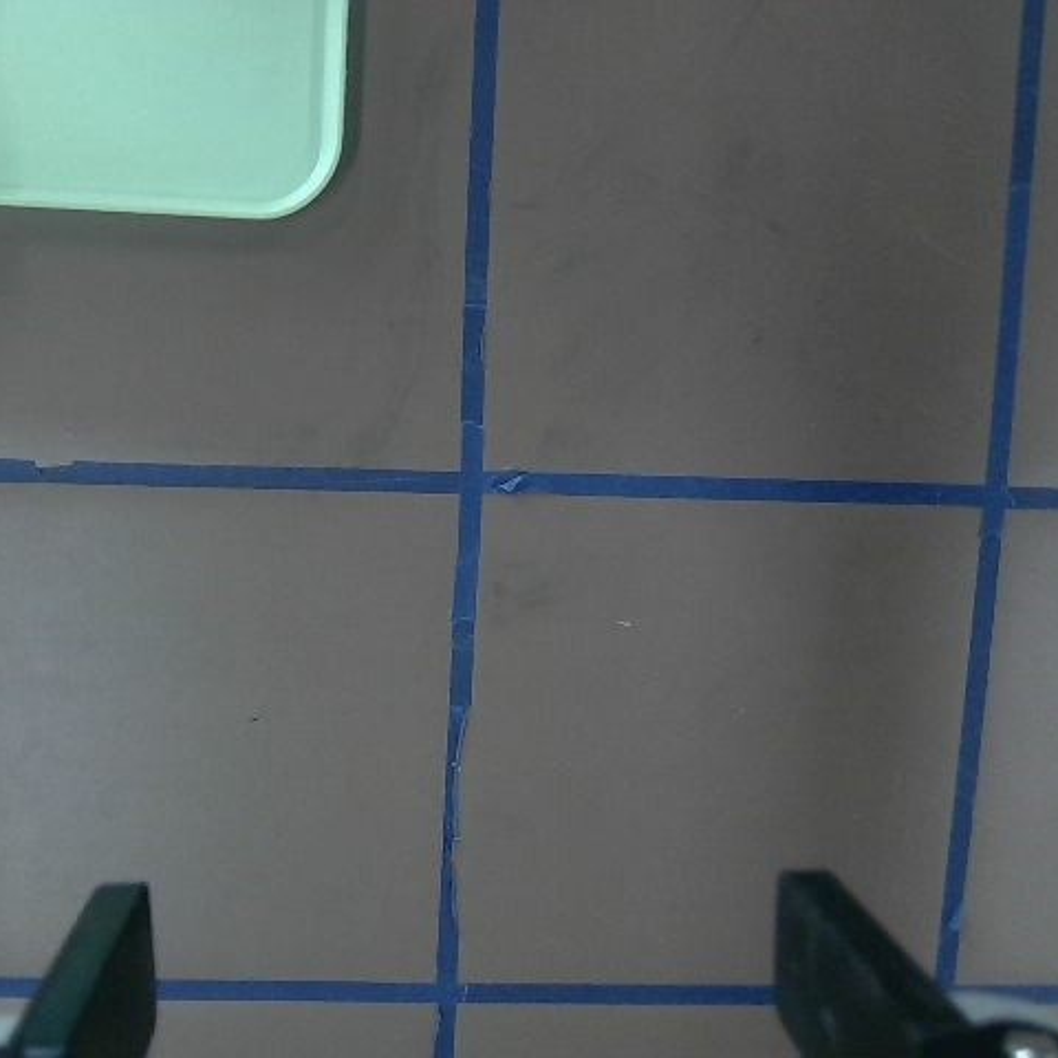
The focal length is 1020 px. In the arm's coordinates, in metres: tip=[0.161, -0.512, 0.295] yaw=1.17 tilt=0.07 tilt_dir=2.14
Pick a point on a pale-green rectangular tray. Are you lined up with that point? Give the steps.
Pale-green rectangular tray: pixel (197, 109)
Spot straight below the gripper: (388, 633)
Offset right in the image ≈ -0.074 m
Offset up in the image ≈ 0.224 m
Image right, in the arm's axes = (cos(yaw), sin(yaw)) = (cos(1.17), sin(1.17)) = (0.390, 0.921)
Image up, in the arm's axes = (-sin(yaw), cos(yaw)) = (-0.921, 0.390)
Move = offset right * image right + offset up * image up = -0.074 * (0.390, 0.921) + 0.224 * (-0.921, 0.390) = (-0.235, 0.019) m
New position = tip + move = (0.161, -0.512) + (-0.235, 0.019) = (-0.074, -0.493) m
Length of the move = sqrt((-0.235)^2 + 0.019^2) = 0.236 m
Lined up (within 0.02 m)? 0.236 >= 0.02, so no
